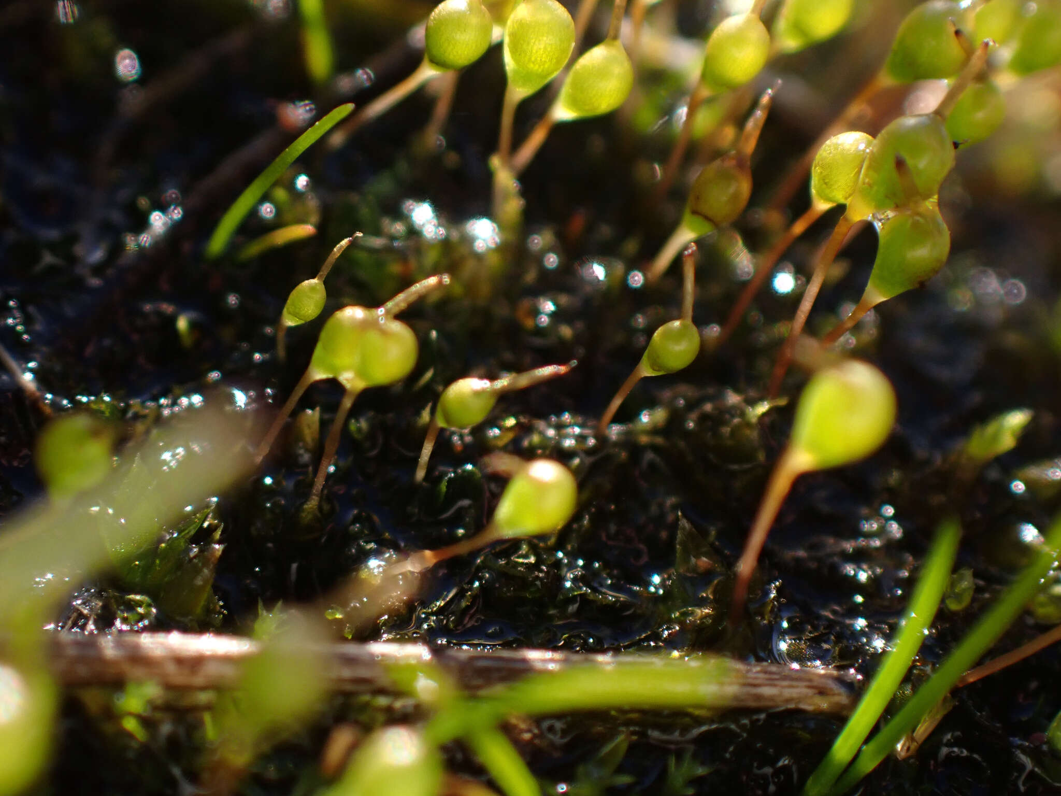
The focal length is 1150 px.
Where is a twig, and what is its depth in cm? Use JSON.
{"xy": [376, 658], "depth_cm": 1.7}
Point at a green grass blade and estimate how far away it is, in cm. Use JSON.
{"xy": [269, 181], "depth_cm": 2.1}
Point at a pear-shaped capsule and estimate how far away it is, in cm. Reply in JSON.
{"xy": [821, 445], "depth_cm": 1.5}
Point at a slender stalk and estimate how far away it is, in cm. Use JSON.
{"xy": [807, 303], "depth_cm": 2.1}
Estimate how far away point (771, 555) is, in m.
0.022
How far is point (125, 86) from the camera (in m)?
0.027
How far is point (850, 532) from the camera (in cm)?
2.3
